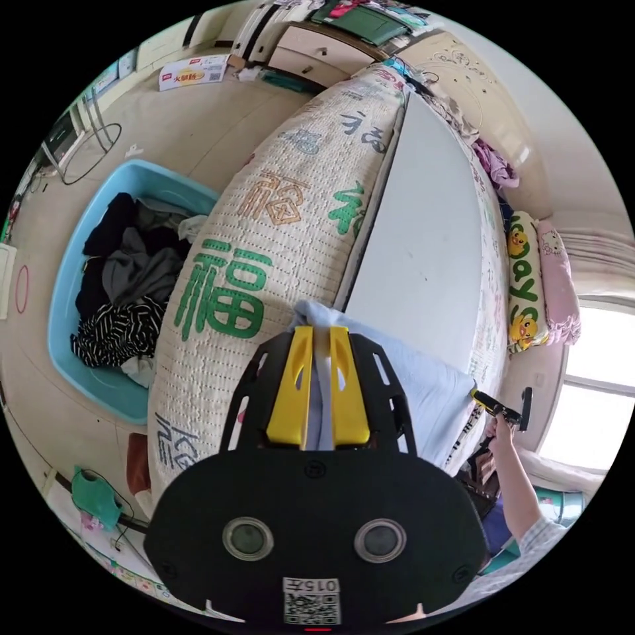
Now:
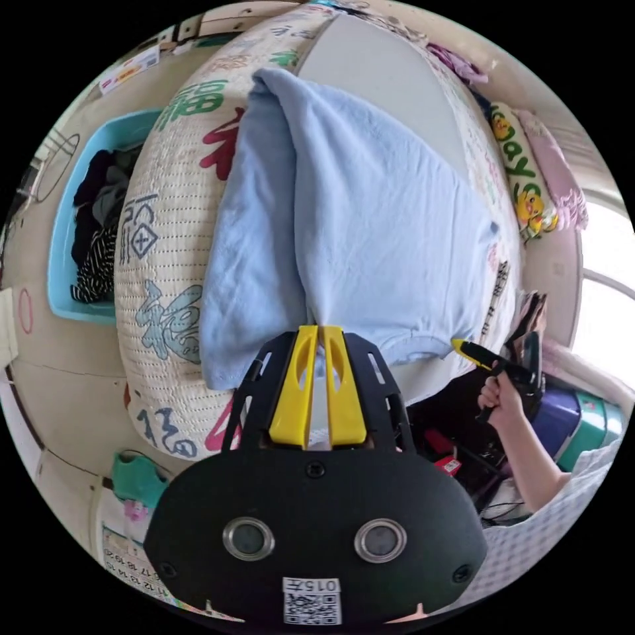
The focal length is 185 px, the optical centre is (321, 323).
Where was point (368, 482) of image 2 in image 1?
on the gripper
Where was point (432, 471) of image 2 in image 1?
on the gripper
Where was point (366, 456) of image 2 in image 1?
on the gripper
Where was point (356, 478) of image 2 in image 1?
on the gripper
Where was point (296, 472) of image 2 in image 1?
on the gripper
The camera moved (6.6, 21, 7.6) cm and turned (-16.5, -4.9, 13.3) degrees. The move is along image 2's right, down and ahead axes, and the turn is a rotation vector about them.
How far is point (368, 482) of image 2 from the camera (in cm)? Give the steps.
In image 1: it moves with the camera, so can't triangulate
Depth by eye ≈ 4.1 cm
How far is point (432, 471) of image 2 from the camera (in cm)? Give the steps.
In image 1: it moves with the camera, so can't triangulate
Depth by eye ≈ 4.2 cm
